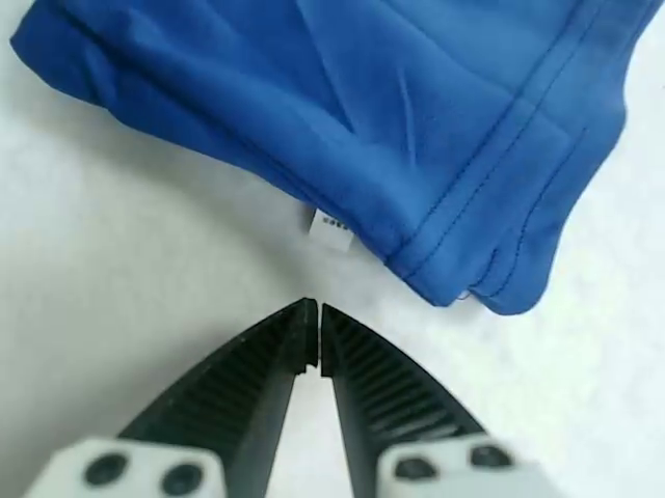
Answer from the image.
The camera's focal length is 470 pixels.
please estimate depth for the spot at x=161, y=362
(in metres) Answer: 0.139 m
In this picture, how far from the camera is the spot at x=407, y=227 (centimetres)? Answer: 11.9 cm
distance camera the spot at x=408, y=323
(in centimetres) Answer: 15.0 cm
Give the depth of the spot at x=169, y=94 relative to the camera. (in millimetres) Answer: 128 mm
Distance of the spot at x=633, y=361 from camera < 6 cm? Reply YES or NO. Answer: NO
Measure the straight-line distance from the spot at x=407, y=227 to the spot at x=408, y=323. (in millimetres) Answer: 43 mm
